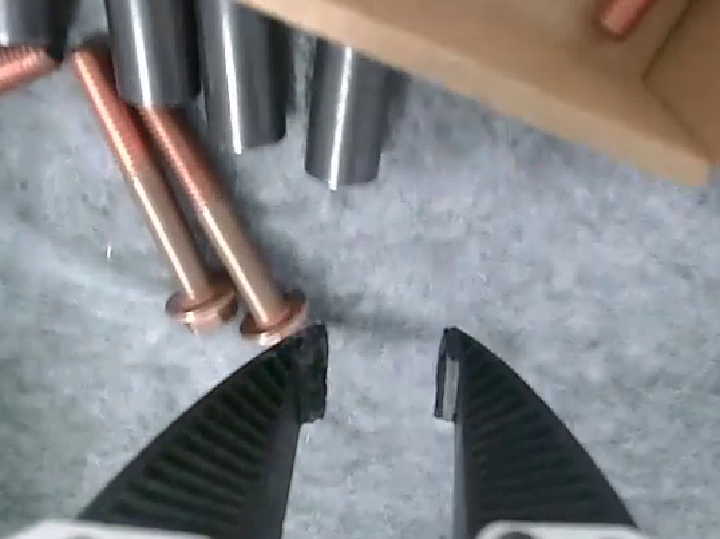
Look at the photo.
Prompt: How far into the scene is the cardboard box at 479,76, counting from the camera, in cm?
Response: 10.0cm

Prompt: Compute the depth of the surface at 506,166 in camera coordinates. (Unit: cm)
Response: 15.5cm

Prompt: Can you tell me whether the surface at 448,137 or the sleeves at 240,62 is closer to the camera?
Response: The sleeves at 240,62

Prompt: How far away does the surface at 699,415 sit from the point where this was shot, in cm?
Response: 19.7cm

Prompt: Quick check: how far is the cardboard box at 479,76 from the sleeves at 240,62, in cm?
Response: 5.4cm

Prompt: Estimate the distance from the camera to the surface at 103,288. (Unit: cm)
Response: 17.9cm

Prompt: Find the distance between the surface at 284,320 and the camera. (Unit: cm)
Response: 16.8cm

